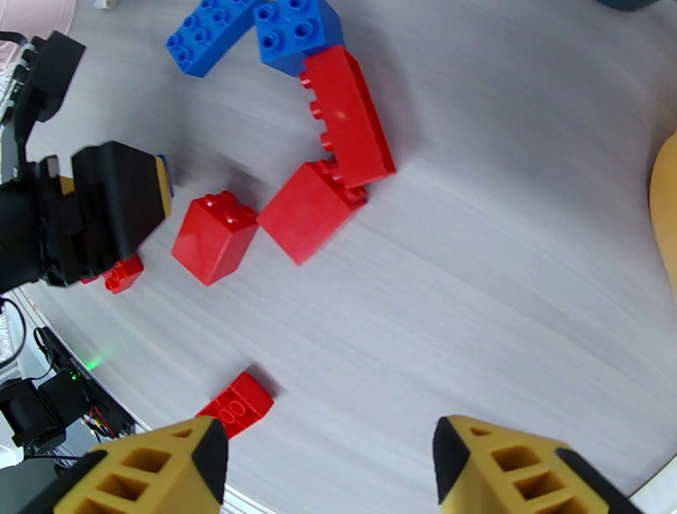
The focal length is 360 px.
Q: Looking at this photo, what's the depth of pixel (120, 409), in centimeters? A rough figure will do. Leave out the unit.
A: 32
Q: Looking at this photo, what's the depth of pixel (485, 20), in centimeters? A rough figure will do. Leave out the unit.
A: 14
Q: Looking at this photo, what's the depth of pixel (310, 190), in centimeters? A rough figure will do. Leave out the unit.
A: 16
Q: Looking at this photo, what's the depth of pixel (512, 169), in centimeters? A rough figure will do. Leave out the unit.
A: 15
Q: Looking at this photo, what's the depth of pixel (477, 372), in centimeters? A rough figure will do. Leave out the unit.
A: 19
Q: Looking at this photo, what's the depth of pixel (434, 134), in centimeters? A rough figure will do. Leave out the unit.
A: 16
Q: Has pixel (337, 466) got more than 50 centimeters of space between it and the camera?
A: no
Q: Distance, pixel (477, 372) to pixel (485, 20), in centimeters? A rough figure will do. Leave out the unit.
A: 19
